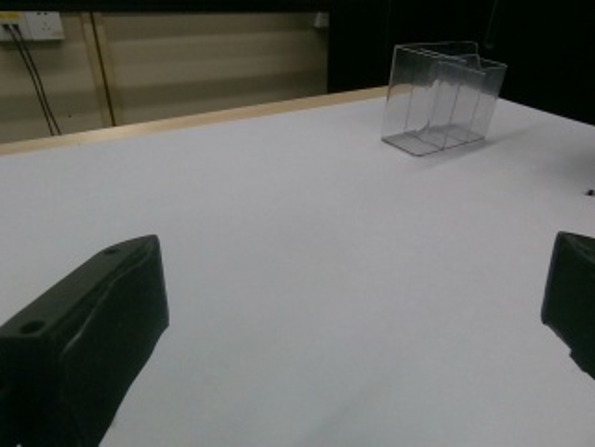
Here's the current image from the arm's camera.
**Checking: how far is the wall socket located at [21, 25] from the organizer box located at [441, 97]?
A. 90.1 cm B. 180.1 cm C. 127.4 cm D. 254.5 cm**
C. 127.4 cm

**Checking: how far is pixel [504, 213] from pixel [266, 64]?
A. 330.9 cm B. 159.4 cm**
B. 159.4 cm

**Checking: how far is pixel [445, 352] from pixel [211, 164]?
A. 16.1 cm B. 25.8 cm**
B. 25.8 cm

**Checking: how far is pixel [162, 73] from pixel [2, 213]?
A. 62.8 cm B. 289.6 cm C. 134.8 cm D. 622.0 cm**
C. 134.8 cm

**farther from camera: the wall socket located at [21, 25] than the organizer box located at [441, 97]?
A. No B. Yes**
B. Yes

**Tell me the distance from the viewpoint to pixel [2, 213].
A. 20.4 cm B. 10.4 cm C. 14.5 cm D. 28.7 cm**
D. 28.7 cm

